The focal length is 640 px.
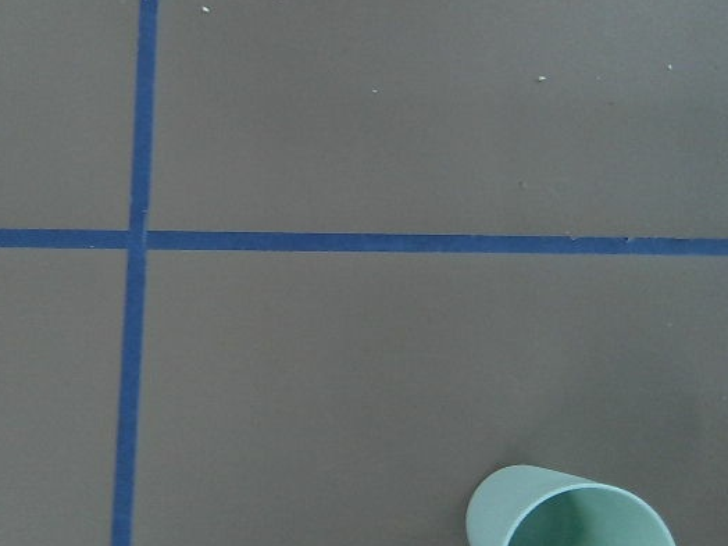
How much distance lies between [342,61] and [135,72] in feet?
0.376

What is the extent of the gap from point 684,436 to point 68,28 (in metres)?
0.409

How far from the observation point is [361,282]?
1.161 feet

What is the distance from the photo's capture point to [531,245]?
36.5cm

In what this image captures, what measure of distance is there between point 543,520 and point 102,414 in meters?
0.242

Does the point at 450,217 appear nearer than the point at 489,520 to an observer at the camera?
No

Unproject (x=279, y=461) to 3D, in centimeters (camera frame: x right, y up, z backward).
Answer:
(-4.5, -10.1, -34.3)

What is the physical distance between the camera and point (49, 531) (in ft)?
1.079

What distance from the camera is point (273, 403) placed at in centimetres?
34.5

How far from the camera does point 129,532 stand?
1.092ft

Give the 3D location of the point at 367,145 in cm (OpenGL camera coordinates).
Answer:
(0.2, 7.1, -35.9)

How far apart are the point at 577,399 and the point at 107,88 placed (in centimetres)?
31.0

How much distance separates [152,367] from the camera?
1.114 feet

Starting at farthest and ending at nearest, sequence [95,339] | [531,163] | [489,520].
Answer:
[531,163], [95,339], [489,520]

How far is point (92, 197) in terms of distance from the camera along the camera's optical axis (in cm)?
34.2

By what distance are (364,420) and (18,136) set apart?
0.242m

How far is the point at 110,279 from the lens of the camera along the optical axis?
1.117ft

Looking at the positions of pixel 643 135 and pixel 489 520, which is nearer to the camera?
pixel 489 520

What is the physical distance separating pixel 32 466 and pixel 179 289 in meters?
0.118

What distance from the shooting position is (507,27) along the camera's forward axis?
14.64 inches

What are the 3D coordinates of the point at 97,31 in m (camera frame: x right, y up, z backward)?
(-0.147, 0.134, -0.349)

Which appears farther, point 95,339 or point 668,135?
point 668,135

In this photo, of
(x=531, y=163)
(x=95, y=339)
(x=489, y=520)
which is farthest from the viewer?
(x=531, y=163)
